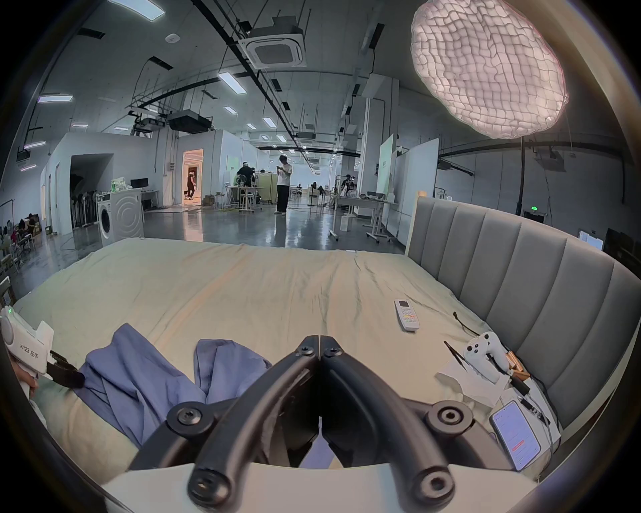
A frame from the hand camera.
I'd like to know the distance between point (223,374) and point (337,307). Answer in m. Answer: 0.34 m
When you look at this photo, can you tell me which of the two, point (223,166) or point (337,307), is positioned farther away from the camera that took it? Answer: Point (223,166)
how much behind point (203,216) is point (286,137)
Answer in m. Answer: 2.14 m
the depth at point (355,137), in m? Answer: 6.21 m
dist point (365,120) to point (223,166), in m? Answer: 5.13 m
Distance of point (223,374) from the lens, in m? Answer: 0.27 m
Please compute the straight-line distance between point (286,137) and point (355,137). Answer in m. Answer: 2.66 m
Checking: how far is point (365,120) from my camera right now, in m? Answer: 4.83 m
